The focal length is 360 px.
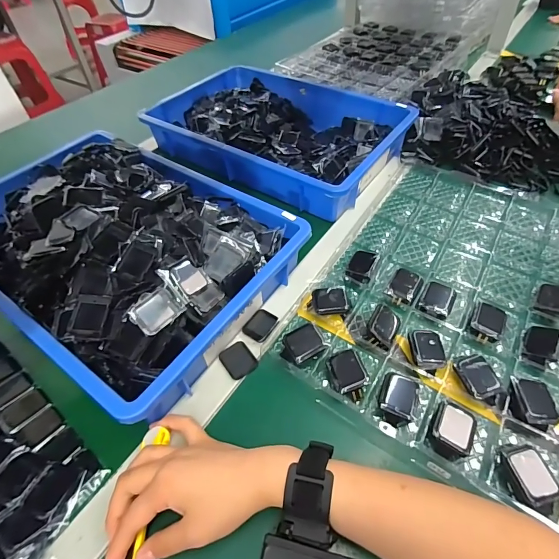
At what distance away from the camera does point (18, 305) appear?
1.261ft

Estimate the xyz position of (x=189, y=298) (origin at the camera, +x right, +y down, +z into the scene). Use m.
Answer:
(-0.091, 0.019, 0.375)

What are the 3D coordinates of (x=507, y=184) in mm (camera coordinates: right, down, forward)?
(376, -157, 567)

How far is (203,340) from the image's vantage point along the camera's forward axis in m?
0.355

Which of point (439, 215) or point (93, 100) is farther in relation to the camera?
point (93, 100)

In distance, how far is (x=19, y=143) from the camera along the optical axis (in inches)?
30.83

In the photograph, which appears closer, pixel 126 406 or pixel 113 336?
pixel 126 406

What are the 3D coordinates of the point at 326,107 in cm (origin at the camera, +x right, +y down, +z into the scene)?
(9.9, -35.6, 72.0)

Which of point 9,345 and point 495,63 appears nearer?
point 9,345

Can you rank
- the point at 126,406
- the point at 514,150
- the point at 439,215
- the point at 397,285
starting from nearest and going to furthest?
the point at 126,406
the point at 397,285
the point at 439,215
the point at 514,150

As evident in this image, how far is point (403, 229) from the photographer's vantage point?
1.722 ft

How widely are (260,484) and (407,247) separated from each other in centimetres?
35.9

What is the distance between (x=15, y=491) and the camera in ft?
1.102

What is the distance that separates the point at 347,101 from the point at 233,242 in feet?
1.512

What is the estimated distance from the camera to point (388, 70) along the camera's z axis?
776mm

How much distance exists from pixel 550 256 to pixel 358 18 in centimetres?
100.3

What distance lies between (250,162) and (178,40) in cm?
137.1

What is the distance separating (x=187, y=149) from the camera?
64.5 centimetres

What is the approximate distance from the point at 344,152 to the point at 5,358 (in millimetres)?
559

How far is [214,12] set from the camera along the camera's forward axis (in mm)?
1273

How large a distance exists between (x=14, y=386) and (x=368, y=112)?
2.284 feet

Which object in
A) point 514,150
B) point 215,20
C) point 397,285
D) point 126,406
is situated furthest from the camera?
point 215,20

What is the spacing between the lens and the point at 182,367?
34.2 cm
